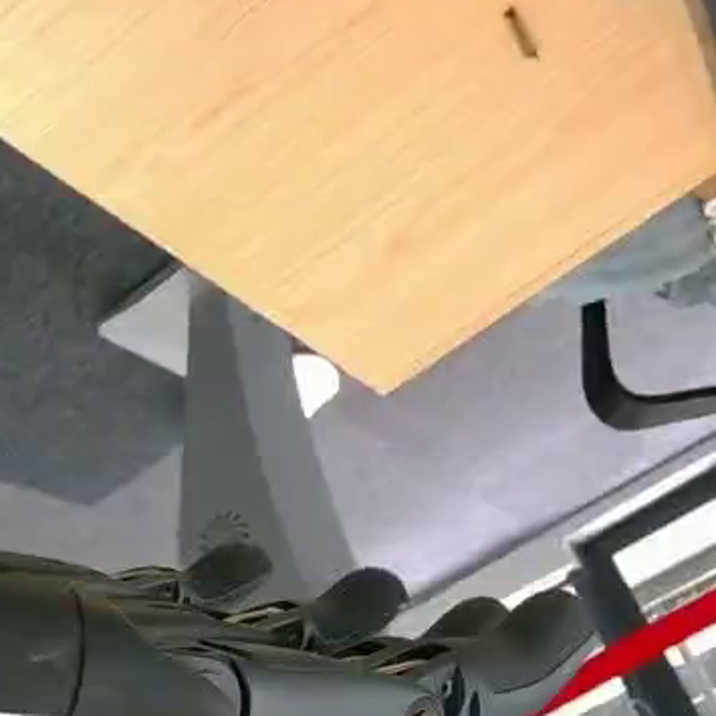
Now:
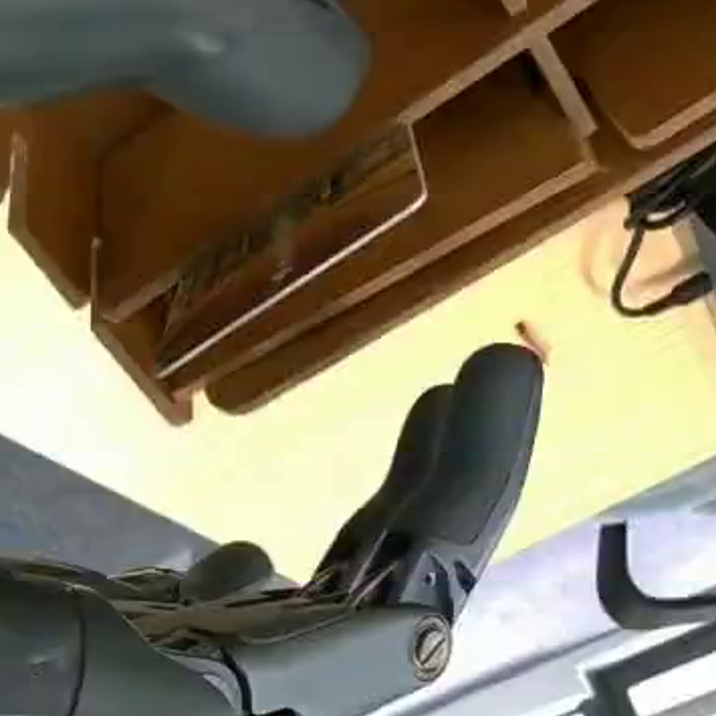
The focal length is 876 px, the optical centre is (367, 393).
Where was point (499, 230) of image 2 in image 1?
out of view
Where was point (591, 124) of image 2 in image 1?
out of view
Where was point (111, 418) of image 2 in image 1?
[125, 129]
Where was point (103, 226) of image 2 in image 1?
out of view
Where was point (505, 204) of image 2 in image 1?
out of view
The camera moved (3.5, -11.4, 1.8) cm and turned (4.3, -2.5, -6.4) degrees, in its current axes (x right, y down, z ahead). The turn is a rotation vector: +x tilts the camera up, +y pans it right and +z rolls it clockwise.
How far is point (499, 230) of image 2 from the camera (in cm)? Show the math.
Match in image 1: out of view, so can't triangulate
Depth by eye ≈ 17.3 cm
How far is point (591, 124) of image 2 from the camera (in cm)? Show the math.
Match in image 1: out of view, so can't triangulate
Depth by eye ≈ 16.7 cm
